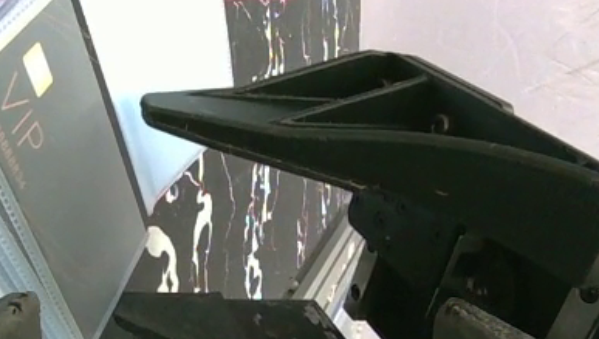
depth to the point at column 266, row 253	0.401 metres
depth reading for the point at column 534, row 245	0.149 metres
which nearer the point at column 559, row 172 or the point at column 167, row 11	the point at column 559, row 172
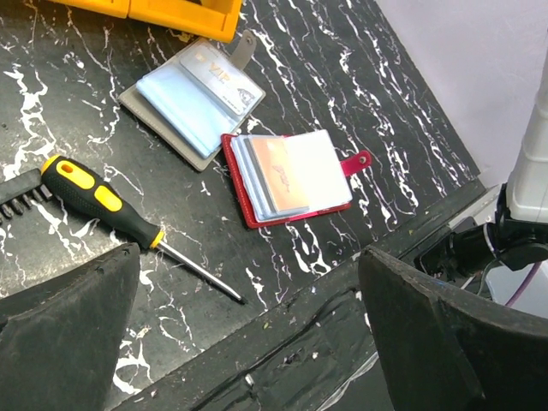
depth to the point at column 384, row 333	0.124 metres
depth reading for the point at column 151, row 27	0.403 metres
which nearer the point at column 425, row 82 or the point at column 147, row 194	the point at column 147, row 194
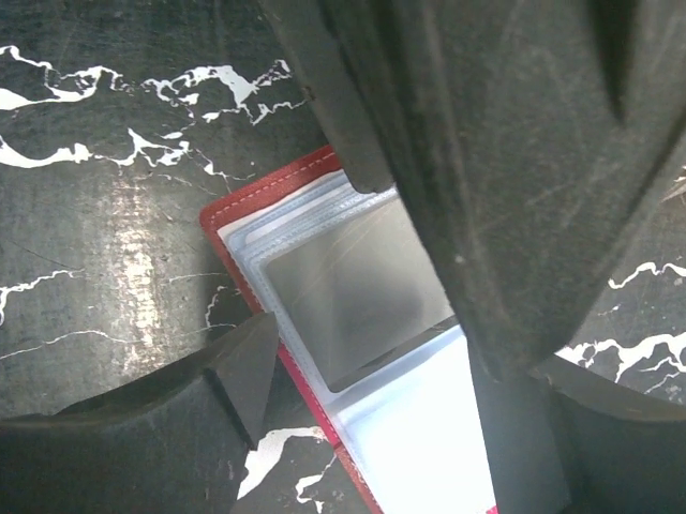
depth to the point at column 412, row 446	0.185 metres
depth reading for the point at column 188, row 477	0.080 metres
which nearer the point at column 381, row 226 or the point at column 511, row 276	the point at column 511, row 276
